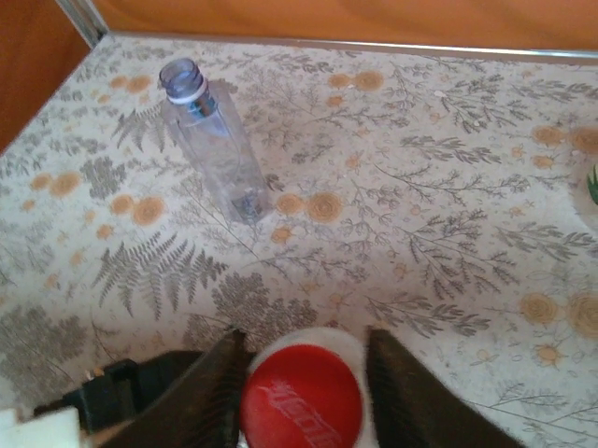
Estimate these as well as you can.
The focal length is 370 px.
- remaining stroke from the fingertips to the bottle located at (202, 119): 218 mm
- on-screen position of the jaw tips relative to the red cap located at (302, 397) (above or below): above
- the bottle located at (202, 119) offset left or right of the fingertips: left 79 mm
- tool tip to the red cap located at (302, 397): 17 mm
